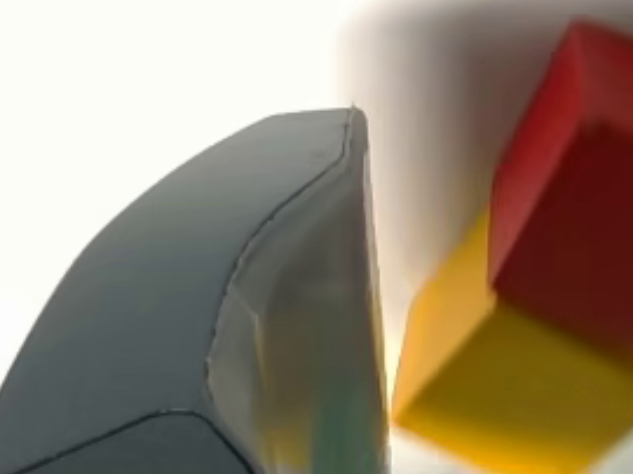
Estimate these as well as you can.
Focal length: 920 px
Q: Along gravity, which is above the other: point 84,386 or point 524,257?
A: Point 84,386
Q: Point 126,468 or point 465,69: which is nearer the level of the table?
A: Point 465,69
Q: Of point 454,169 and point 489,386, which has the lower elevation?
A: Point 454,169
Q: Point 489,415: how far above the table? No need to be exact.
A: 39 millimetres
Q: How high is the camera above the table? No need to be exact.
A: 168 millimetres
